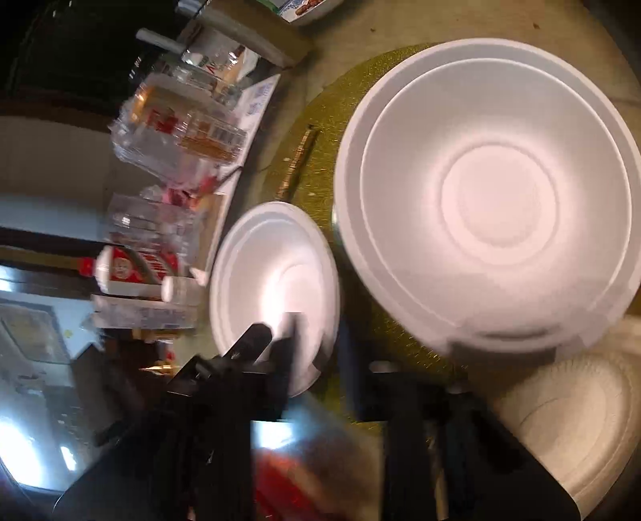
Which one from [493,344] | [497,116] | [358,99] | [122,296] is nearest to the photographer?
[493,344]

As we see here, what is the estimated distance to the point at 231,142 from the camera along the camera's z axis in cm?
28.1

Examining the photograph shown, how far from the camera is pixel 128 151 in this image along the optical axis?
9.36 inches

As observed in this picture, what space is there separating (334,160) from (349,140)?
8.6 cm

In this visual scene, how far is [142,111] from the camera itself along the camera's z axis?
0.688 feet

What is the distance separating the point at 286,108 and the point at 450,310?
0.994 feet

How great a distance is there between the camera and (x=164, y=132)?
0.778 ft

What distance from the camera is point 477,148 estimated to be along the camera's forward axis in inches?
4.34

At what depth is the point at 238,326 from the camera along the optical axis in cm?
18.9

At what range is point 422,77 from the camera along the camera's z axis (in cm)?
9.5

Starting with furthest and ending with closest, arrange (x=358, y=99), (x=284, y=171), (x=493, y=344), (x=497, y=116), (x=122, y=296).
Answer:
1. (x=122, y=296)
2. (x=284, y=171)
3. (x=358, y=99)
4. (x=497, y=116)
5. (x=493, y=344)

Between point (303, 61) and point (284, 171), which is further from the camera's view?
point (303, 61)

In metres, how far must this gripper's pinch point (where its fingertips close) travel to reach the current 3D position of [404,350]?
0.062

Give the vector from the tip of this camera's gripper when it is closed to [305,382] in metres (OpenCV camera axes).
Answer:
(-0.008, 0.035, 0.006)

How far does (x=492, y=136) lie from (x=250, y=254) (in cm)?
18.7

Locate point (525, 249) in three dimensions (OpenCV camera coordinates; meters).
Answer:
(0.108, -0.007, 0.094)

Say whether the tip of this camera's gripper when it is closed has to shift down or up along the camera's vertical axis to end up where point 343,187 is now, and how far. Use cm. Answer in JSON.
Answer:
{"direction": "up", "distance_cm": 7.2}

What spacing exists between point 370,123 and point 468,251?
8.3 cm

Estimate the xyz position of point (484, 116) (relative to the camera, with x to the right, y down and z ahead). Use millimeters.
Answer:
(94, -82, 97)

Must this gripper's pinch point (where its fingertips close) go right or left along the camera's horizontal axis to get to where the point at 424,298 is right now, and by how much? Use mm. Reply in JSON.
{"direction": "right", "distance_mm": 42}

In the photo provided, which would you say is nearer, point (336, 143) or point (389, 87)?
point (389, 87)

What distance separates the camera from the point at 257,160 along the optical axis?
12.07 inches

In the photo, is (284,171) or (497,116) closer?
(497,116)

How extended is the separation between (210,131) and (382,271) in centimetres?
27.8

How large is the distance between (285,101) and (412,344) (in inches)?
12.48

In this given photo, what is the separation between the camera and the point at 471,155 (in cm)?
11.3

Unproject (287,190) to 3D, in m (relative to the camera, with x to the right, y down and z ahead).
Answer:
(-0.028, -0.067, 0.226)
